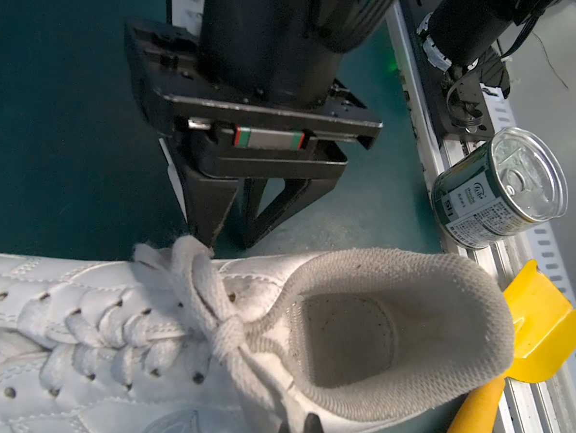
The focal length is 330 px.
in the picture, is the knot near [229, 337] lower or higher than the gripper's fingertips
higher

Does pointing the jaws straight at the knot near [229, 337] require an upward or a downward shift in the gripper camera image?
up

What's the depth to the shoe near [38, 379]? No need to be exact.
107mm

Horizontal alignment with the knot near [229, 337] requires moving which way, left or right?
left

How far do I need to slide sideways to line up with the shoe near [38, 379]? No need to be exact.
84mm left

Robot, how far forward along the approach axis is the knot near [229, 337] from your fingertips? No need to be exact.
18mm

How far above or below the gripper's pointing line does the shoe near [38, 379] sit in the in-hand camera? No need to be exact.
3mm up

